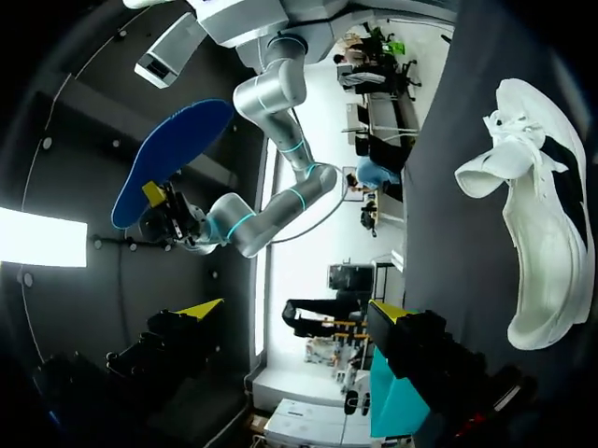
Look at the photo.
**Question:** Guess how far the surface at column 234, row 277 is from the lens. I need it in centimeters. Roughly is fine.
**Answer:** 326 centimeters, roughly.

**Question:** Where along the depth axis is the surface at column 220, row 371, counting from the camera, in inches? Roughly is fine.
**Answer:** Depth: 115 inches.

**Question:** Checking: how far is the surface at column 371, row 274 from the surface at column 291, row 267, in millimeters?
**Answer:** That's roughly 1363 millimeters.

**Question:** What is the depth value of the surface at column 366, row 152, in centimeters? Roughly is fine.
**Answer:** I'd say 194 centimeters.

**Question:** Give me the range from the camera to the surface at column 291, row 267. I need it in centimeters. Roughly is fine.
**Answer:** The camera is 336 centimeters from the surface at column 291, row 267.

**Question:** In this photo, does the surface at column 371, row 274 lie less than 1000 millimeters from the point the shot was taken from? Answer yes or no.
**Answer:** No

